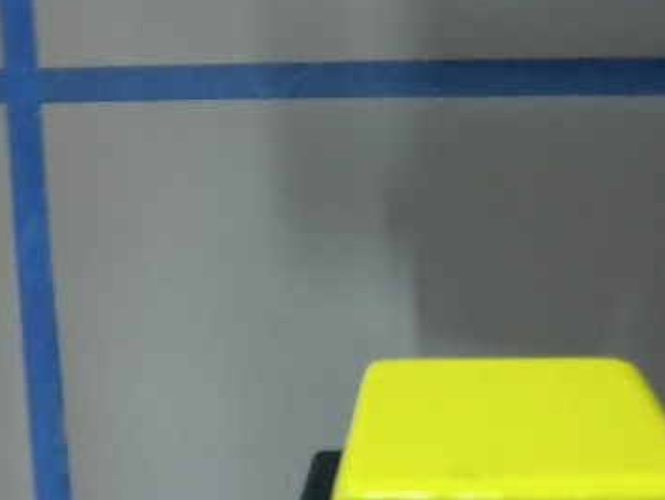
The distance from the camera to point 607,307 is 220 mm.
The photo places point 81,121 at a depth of 236 mm.
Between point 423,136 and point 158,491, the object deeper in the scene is point 158,491.
